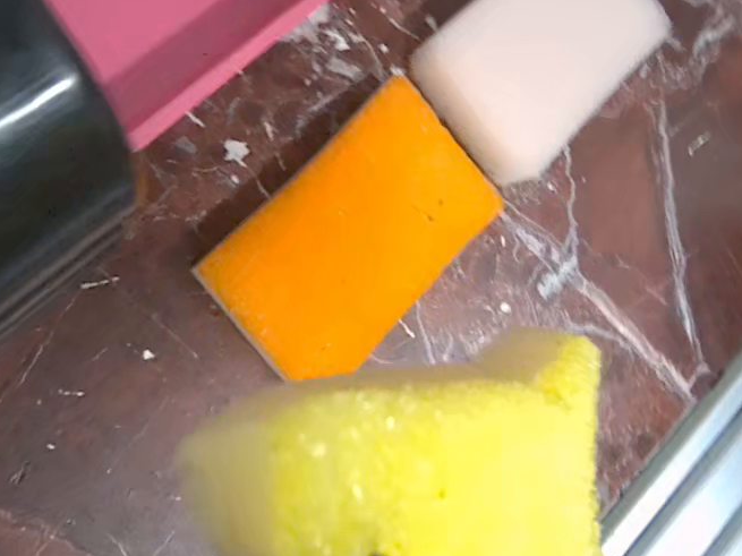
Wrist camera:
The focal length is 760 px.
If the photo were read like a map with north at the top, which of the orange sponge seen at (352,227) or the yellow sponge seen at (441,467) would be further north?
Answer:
The orange sponge
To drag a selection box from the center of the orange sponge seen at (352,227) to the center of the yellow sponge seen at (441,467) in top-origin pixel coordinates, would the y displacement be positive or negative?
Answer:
Positive
